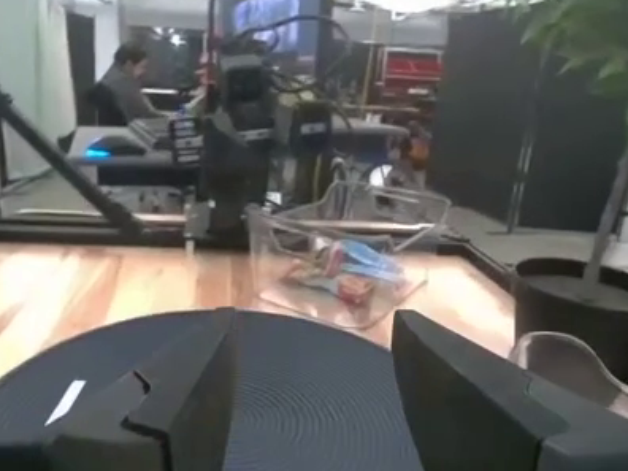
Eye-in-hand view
Give the depth of the surface at [319, 367] relative to the camera.
A: 46.4 centimetres B: 10.2 centimetres C: 21.8 centimetres
-> A
Quick one: depth of the surface at [603, 278]?
A: 49.7 centimetres B: 104.5 centimetres
-> A
Where along the depth axis is the surface at [141, 373], counting from the camera?
A: 7.3 centimetres B: 3.7 centimetres
-> A
What's the straight distance from the surface at [8, 221] over to the surface at [478, 422]?
A: 156.1 centimetres B: 44.7 centimetres C: 83.5 centimetres
-> C
Which lies at a shorter distance from the camera: the surface at [8, 221] or the surface at [601, 191]?
A: the surface at [8, 221] B: the surface at [601, 191]
-> A
Estimate depth: the surface at [478, 422].
A: 7.4 centimetres B: 4.9 centimetres C: 11.2 centimetres
-> A
Looking at this photo, what's the depth of the surface at [108, 16]?
A: 713.3 centimetres B: 440.1 centimetres
-> B
